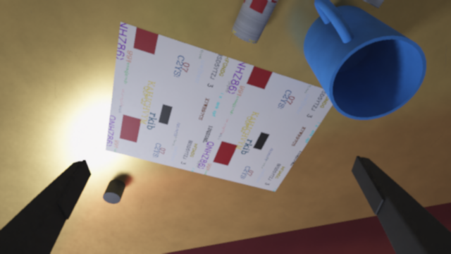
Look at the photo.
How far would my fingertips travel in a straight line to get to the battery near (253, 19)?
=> About 23 centimeters
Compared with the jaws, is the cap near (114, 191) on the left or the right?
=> Left
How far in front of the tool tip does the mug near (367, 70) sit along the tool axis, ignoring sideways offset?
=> About 23 centimeters
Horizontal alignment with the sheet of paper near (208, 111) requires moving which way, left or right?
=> Left
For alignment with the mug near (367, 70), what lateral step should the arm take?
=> Right by 17 centimeters
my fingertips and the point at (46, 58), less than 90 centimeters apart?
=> Yes
